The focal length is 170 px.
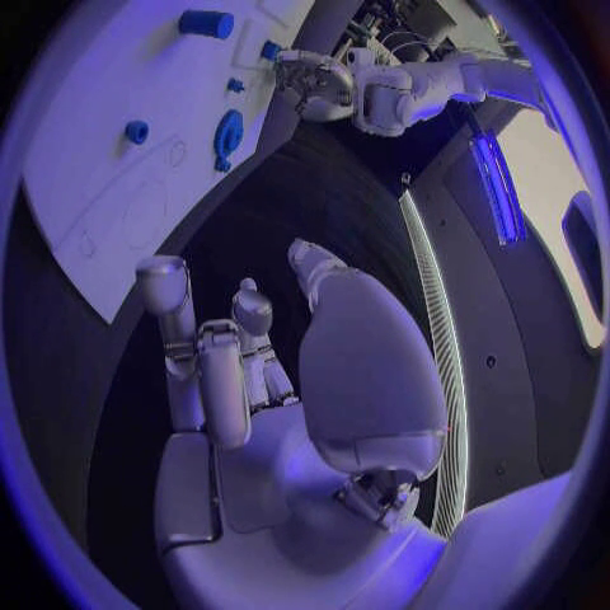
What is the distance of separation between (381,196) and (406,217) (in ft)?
2.085

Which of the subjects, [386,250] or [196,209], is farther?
[386,250]

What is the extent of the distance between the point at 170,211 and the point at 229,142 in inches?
4.45

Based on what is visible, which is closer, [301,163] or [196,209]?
[196,209]

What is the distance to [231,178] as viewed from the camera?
0.330 meters

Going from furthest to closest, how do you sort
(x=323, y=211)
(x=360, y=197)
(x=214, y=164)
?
(x=360, y=197), (x=323, y=211), (x=214, y=164)

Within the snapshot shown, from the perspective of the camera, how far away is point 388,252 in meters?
1.447

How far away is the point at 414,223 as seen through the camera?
209.5cm

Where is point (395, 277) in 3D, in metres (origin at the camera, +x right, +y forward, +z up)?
(0.832, 1.350, 0.192)

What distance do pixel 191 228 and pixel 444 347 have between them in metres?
1.826

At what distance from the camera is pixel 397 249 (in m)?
1.594

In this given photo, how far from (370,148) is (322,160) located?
1541mm

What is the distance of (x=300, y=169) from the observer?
117.6cm

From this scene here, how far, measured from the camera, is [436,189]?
5.885ft

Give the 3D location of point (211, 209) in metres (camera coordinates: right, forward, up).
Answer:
(-0.184, 0.307, 0.160)

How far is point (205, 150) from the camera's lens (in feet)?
0.571

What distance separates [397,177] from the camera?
2449 millimetres

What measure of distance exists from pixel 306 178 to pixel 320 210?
0.274 meters

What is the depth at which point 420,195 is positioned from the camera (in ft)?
7.025

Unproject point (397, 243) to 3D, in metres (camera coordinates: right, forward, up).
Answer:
(1.064, 1.661, 0.544)

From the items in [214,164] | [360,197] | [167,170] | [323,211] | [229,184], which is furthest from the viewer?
[360,197]

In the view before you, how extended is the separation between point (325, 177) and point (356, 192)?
413mm
